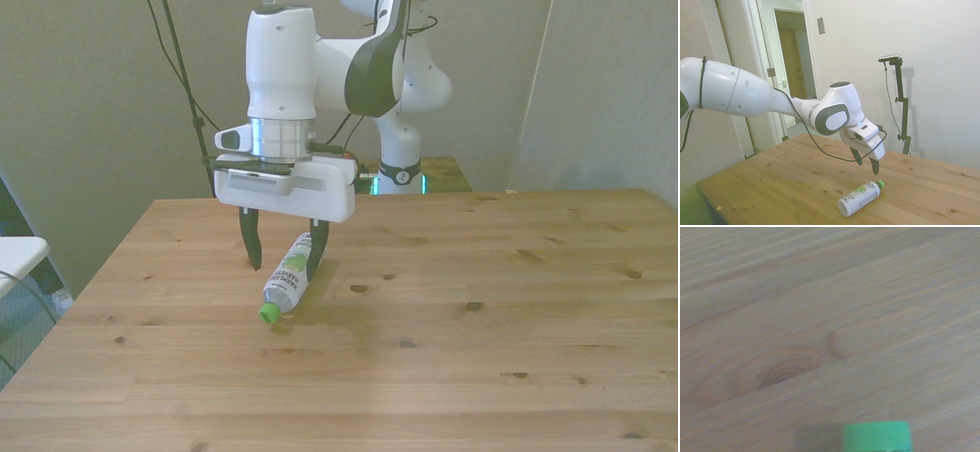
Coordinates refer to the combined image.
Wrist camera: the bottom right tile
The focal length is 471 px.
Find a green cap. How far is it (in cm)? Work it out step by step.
Location: (877, 443)
Endpoints: (842, 445), (911, 442)
Apparent span = sqrt((911 - 842)**2 + (445 - 442)**2) = 69 px
Real span ~ 3.0 cm
Depth = focal length * real span / apparent span = 471 * 3.0 / 69 = 20.5 cm
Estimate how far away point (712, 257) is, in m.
0.27
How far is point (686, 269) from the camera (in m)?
0.26
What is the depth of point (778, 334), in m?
0.25
